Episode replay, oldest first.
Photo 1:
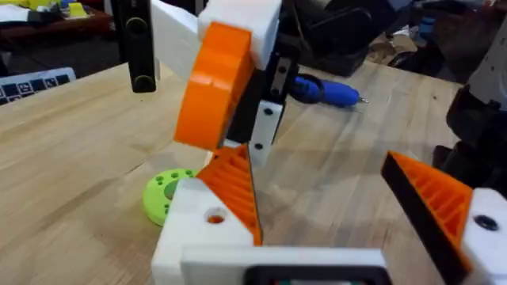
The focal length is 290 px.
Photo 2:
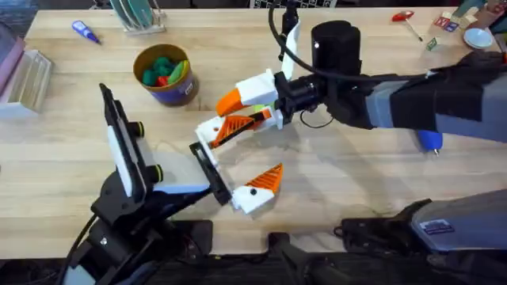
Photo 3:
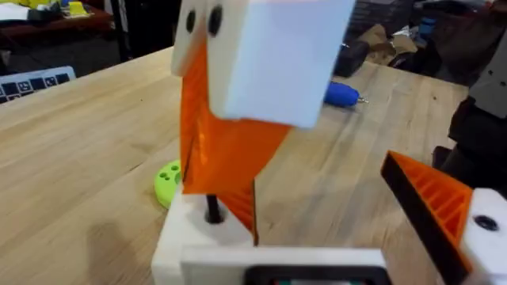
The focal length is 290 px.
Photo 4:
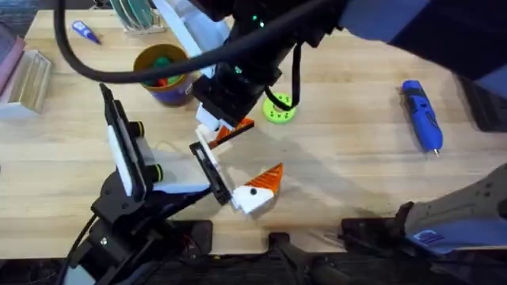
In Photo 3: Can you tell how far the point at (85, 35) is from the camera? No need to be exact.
The point at (85, 35) sits 3324 millimetres from the camera.
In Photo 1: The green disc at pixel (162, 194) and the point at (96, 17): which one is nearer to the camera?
For the green disc at pixel (162, 194) versus the point at (96, 17), closer to the camera is the green disc at pixel (162, 194).
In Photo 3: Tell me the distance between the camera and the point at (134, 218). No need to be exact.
The scene depth at the point at (134, 218) is 344 millimetres.
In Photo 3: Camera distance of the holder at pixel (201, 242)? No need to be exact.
The picture puts the holder at pixel (201, 242) at a depth of 116 millimetres.
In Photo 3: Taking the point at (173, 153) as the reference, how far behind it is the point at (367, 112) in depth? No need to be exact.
The front-to-back separation from the point at (173, 153) back to the point at (367, 112) is 171 millimetres.
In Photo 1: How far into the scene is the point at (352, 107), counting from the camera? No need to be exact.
The camera is separated from the point at (352, 107) by 628 millimetres.
